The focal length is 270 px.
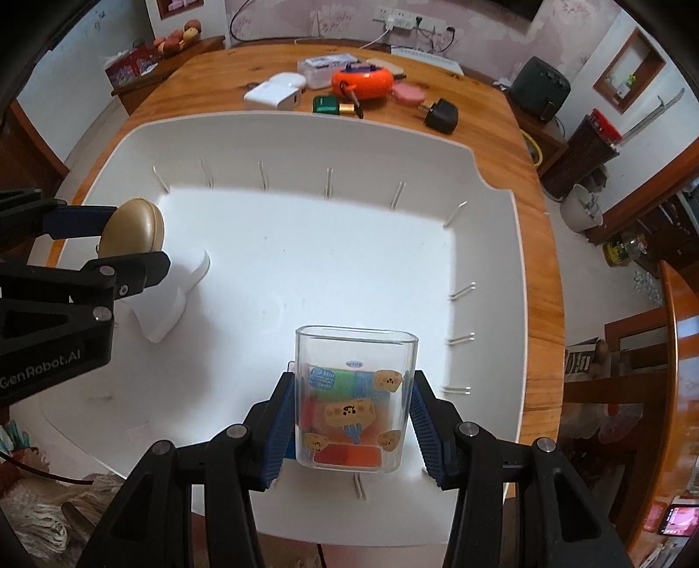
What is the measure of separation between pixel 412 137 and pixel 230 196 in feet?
0.548

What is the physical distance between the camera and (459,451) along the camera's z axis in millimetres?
70

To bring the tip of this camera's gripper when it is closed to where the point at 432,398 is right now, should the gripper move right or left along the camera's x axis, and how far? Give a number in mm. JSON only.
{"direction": "right", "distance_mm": 28}

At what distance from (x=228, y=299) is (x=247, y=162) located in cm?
11.6

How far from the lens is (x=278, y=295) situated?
7.87 inches

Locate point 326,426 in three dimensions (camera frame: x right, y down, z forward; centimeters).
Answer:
(-1.1, 4.6, 9.8)

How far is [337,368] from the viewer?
0.318 feet

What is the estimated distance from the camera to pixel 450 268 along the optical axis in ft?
0.722

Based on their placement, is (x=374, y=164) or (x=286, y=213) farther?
(x=286, y=213)

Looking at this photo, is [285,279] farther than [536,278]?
No

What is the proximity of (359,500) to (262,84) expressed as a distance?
1.390 ft

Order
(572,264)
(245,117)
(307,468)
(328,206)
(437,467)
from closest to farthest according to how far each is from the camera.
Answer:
(437,467) → (245,117) → (307,468) → (328,206) → (572,264)

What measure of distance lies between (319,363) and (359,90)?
0.992ft

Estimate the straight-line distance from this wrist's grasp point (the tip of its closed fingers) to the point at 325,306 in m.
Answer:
0.085

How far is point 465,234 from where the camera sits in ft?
0.674

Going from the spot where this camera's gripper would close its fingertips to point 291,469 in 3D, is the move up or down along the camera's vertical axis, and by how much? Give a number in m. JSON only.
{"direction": "down", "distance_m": 0.080}

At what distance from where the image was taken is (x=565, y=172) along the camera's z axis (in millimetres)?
957

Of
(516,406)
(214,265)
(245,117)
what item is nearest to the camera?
(516,406)

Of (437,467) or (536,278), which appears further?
(536,278)

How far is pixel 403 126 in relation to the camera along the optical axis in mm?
265

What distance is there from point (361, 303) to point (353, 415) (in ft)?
0.384

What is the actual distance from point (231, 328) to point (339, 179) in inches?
5.74

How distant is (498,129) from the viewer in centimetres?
29.7

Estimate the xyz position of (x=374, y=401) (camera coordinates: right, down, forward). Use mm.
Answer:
(8, 35, 97)

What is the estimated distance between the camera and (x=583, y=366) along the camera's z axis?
725 millimetres

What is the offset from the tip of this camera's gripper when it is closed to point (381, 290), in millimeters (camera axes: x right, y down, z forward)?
(20, -51, 80)

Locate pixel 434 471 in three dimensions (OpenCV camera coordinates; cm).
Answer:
(2.5, 5.0, 7.0)
